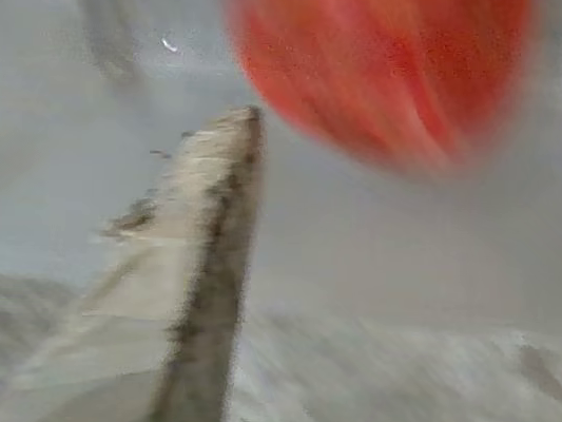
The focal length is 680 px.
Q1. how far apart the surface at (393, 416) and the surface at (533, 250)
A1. 10.1cm

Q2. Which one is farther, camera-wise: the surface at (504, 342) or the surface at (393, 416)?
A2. the surface at (393, 416)

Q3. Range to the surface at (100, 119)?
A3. 23.1cm

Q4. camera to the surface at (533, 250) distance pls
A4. 20.1cm

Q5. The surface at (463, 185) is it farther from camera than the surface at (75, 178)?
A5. nope

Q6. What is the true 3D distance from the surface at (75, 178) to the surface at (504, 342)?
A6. 15.9cm

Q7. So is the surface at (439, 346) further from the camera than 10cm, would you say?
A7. yep

